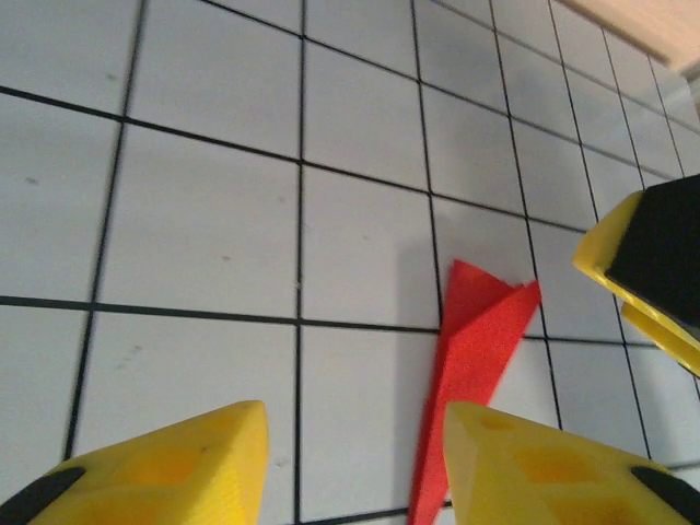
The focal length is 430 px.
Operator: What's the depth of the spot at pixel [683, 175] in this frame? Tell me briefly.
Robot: Depth: 52.4 cm.
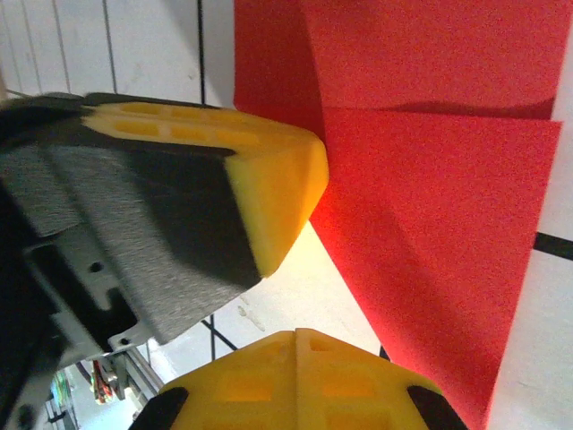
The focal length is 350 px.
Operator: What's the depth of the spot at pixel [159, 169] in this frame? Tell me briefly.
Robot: Depth: 7.2 cm.
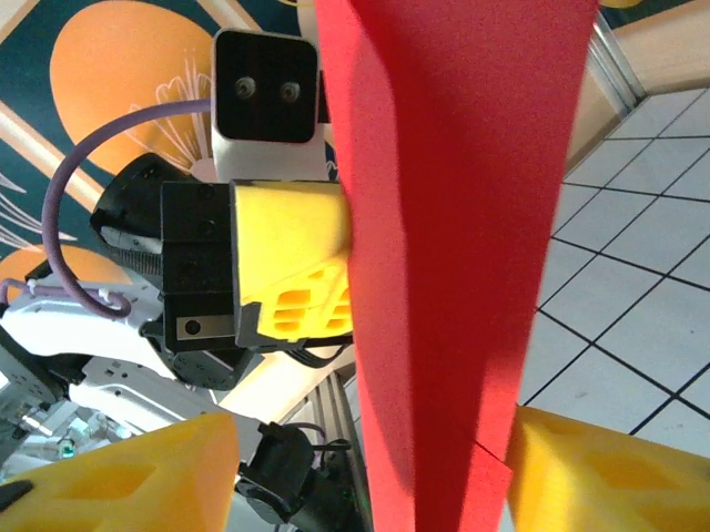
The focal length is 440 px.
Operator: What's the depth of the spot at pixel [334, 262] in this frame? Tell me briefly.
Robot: Depth: 11.1 cm.
